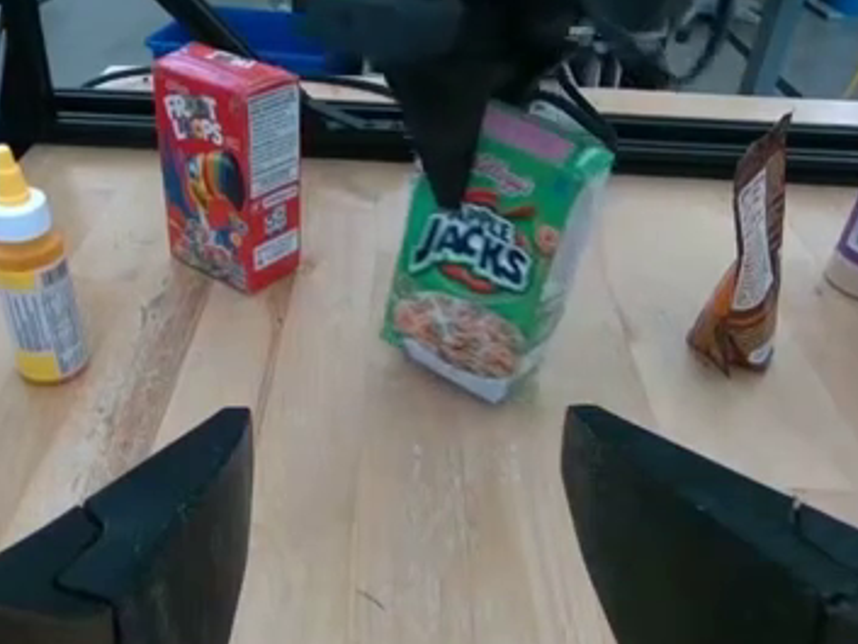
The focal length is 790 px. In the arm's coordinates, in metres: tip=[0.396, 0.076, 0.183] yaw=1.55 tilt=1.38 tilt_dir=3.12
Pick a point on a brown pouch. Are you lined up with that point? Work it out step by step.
Brown pouch: pixel (740, 319)
Where the gripper would land if lowered straight down: below the picture
Error right in the picture ≈ 0.189 m
Error up in the picture ≈ 0.239 m
Picture right, in the arm's axes = (cos(yaw), sin(yaw)) = (cos(1.55), sin(1.55)) = (0.021, 1.000)
Picture up, in the arm's axes = (-sin(yaw), cos(yaw)) = (-1.000, 0.021)
Move = error right * picture right + error up * picture up = 0.189 * (0.021, 1.000) + 0.239 * (-1.000, 0.021) = (-0.235, 0.194) m
New position = tip + move = (0.396, 0.076) + (-0.235, 0.194) = (0.161, 0.270) m
Distance to move = sqrt((-0.235)^2 + 0.194^2) = 0.305 m
Lined up (within 0.02 m)? 0.305 >= 0.02, so no
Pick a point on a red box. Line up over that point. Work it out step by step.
Red box: pixel (224, 100)
Where the gripper would land if lowered straight down: below the picture
Error right in the picture ≈ -0.064 m
Error up in the picture ≈ 0.312 m
Picture right, in the arm's axes = (cos(yaw), sin(yaw)) = (cos(1.55), sin(1.55)) = (0.021, 1.000)
Picture up, in the arm's axes = (-sin(yaw), cos(yaw)) = (-1.000, 0.021)
Move = error right * picture right + error up * picture up = -0.064 * (0.021, 1.000) + 0.312 * (-1.000, 0.021) = (-0.313, -0.057) m
New position = tip + move = (0.396, 0.076) + (-0.313, -0.057) = (0.083, 0.019) m
Distance to move = sqrt((-0.313)^2 + (-0.057)^2) = 0.318 m
Lined up before the move (within 0.02 m)? 0.318 >= 0.02, so no
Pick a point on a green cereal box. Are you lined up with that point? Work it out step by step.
Green cereal box: pixel (489, 253)
Where the gripper would land if lowered straight down: below the picture
Error right in the picture ≈ 0.060 m
Error up in the picture ≈ 0.229 m
Picture right, in the arm's axes = (cos(yaw), sin(yaw)) = (cos(1.55), sin(1.55)) = (0.021, 1.000)
Picture up, in the arm's axes = (-sin(yaw), cos(yaw)) = (-1.000, 0.021)
Move = error right * picture right + error up * picture up = 0.060 * (0.021, 1.000) + 0.229 * (-1.000, 0.021) = (-0.228, 0.065) m
New position = tip + move = (0.396, 0.076) + (-0.228, 0.065) = (0.168, 0.141) m
Distance to move = sqrt((-0.228)^2 + 0.065^2) = 0.237 m
Lined up (within 0.02 m)? 0.237 >= 0.02, so no
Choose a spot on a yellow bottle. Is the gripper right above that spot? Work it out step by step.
Yellow bottle: pixel (25, 246)
Where the gripper would land if lowered straight down: below the picture
Error right in the picture ≈ -0.147 m
Error up in the picture ≈ 0.227 m
Picture right, in the arm's axes = (cos(yaw), sin(yaw)) = (cos(1.55), sin(1.55)) = (0.021, 1.000)
Picture up, in the arm's axes = (-sin(yaw), cos(yaw)) = (-1.000, 0.021)
Move = error right * picture right + error up * picture up = -0.147 * (0.021, 1.000) + 0.227 * (-1.000, 0.021) = (-0.230, -0.142) m
New position = tip + move = (0.396, 0.076) + (-0.230, -0.142) = (0.166, -0.066) m
Distance to move = sqrt((-0.230)^2 + (-0.142)^2) = 0.270 m
Lined up (within 0.02 m)? 0.270 >= 0.02, so no
